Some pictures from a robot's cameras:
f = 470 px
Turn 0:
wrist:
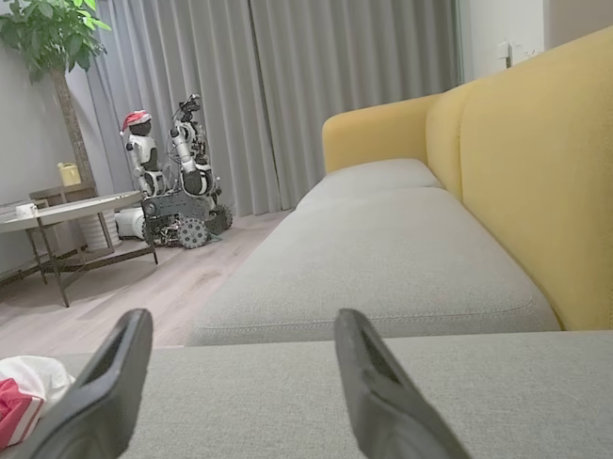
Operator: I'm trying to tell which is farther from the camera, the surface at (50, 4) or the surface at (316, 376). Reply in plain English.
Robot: The surface at (50, 4), by depth.
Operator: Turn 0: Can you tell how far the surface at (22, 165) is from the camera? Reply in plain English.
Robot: The camera is 9.9 feet from the surface at (22, 165).
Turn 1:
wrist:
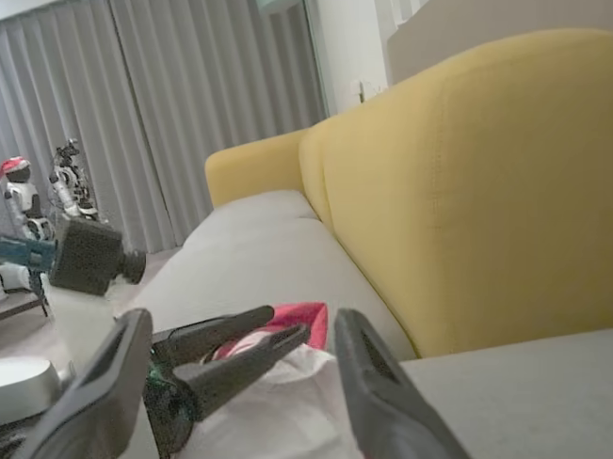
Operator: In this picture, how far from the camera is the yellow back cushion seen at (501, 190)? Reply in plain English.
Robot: I'd estimate 1.9 feet.
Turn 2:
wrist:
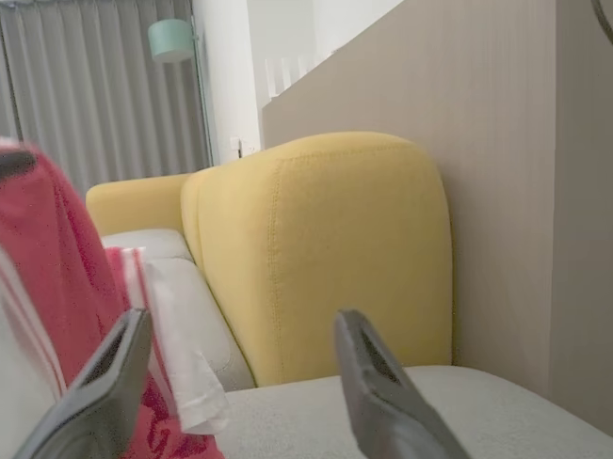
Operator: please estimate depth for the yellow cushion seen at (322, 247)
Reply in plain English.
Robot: Approximately 2.2 feet.
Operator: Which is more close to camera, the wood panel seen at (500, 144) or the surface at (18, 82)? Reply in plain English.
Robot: The wood panel seen at (500, 144) is closer to the camera.
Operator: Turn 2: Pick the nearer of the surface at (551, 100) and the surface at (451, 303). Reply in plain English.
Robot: The surface at (551, 100) is closer to the camera.
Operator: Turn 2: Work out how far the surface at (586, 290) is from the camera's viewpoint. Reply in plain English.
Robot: It's 2.0 feet away.
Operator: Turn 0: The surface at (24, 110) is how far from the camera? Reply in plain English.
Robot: Looks like 10.3 feet.
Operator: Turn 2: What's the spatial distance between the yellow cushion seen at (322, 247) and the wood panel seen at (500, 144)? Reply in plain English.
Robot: It's about 0.9 feet.
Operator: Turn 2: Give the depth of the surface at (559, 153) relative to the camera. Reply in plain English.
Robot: I'd say 1.9 feet.
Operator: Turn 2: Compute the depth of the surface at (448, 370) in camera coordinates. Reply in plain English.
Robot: It's 2.0 feet away.
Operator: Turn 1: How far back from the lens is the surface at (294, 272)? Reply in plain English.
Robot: 3.2 feet from the camera.
